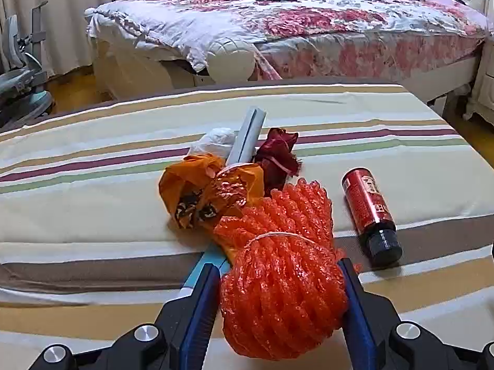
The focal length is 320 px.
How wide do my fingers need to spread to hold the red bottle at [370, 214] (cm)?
2.4 cm, roughly.
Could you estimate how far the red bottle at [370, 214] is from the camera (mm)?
Somewhere near 192 mm.
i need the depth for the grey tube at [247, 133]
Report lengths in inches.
It's roughly 9.2 in from the lens.
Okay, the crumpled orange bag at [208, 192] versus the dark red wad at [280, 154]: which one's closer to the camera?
It's the crumpled orange bag.
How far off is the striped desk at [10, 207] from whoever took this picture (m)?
The camera is 0.220 m from the striped desk at [10, 207].
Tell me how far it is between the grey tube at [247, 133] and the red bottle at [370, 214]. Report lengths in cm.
Approximately 10.5 cm.
